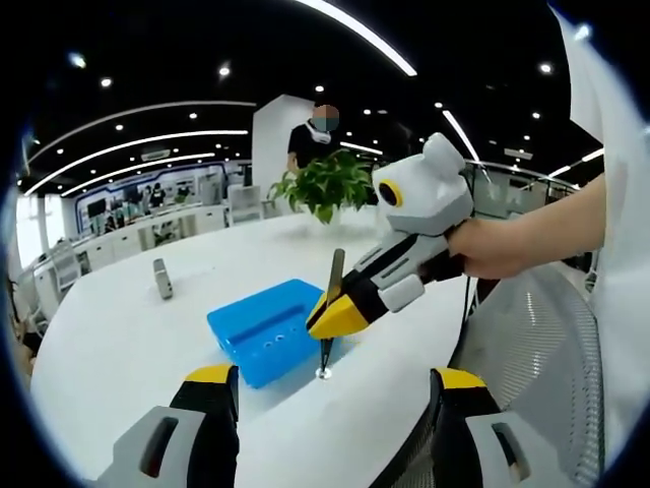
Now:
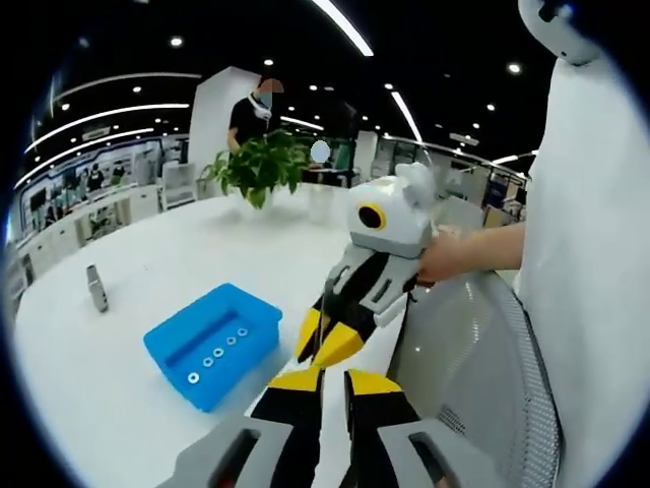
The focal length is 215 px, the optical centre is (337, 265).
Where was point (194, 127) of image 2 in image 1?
[255, 152]
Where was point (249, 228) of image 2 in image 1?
[318, 241]
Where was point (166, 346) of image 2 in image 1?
[229, 327]
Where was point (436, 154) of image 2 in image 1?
[494, 172]
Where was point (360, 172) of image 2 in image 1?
hidden
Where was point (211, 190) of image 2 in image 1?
[279, 209]
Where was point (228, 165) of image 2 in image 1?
[295, 182]
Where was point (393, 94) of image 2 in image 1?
[444, 112]
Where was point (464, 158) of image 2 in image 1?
[521, 174]
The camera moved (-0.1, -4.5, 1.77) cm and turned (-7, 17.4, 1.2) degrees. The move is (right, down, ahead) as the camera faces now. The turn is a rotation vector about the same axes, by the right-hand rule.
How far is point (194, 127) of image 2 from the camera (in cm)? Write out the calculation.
Match in image 1: (255, 152)
Lens distortion: too large to triangulate
Estimated depth ≈ 236.4 cm
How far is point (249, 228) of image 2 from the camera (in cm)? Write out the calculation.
Match in image 1: (318, 241)
Lens distortion: too large to triangulate
Estimated depth ≈ 67.0 cm
